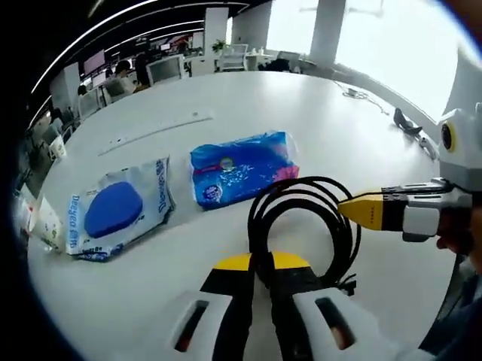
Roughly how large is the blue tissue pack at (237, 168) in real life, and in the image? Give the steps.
Actual span ~ 12.9 cm
Endpoints: (192, 182), (288, 153)
Span in pixels = sqrt((288 - 192)**2 + (182 - 153)**2) = 100 px
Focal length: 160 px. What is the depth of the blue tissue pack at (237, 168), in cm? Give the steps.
Depth = focal length * actual span / span in pixels = 160 * 12.9 / 100 = 20.6 cm
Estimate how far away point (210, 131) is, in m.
0.277
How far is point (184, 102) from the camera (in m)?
0.382
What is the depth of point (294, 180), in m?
0.156
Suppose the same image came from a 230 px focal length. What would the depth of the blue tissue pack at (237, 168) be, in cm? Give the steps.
Depth = focal length * actual span / span in pixels = 230 * 12.9 / 100 = 29.7 cm
